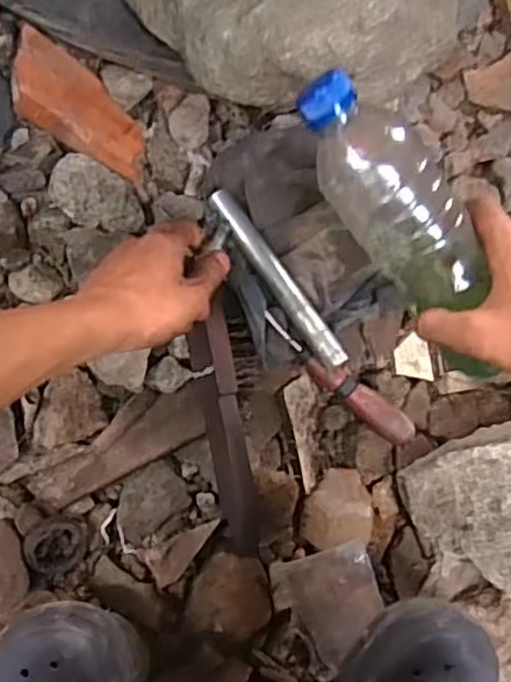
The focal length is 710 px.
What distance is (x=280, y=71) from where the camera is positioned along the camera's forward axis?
1.568 feet

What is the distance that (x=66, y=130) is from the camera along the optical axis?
0.598 m

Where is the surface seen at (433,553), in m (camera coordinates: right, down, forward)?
(0.162, 0.198, 0.651)

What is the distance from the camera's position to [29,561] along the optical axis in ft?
1.802

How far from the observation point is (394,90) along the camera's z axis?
505 mm

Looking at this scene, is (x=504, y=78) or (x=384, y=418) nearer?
(x=384, y=418)

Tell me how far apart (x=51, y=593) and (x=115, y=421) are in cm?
15.4

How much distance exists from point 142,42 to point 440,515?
460 mm

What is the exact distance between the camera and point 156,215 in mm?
641

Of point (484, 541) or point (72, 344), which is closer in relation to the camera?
point (72, 344)

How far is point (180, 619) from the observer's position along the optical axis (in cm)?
58.6

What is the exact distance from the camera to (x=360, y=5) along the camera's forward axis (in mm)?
457

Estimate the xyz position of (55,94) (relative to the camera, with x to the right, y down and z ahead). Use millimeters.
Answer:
(-165, -198, 590)

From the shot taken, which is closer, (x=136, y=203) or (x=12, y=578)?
(x=12, y=578)

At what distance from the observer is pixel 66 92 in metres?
0.596

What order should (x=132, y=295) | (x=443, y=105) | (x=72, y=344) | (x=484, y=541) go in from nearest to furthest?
1. (x=72, y=344)
2. (x=132, y=295)
3. (x=484, y=541)
4. (x=443, y=105)

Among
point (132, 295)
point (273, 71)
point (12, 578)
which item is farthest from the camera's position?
point (12, 578)

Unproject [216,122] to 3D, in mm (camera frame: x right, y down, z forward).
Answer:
(-38, -194, 661)

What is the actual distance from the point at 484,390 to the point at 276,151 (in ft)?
0.967

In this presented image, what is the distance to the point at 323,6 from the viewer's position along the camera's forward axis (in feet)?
1.495

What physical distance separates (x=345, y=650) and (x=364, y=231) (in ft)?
1.214

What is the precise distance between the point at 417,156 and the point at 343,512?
326mm

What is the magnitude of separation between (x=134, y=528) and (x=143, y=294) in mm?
246
